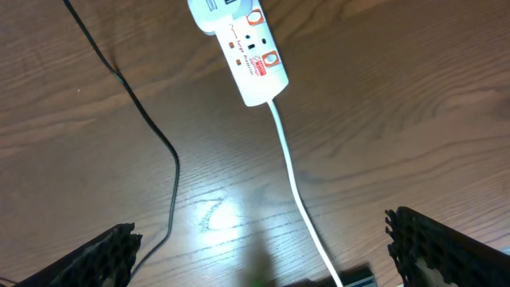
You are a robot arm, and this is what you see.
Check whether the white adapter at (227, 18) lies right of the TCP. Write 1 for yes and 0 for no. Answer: 0
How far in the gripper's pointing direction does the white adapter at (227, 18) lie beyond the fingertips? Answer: 25 centimeters.
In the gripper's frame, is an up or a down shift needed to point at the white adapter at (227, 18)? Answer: Up.
